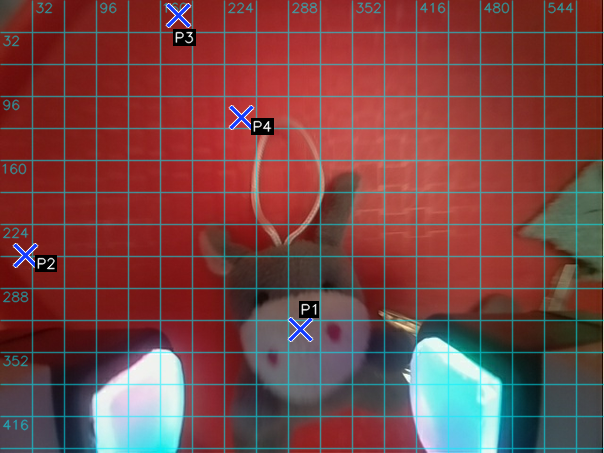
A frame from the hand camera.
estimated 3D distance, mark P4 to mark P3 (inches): 2
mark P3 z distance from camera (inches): 4
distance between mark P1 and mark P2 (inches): 5
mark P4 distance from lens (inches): 4
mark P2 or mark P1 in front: mark P1
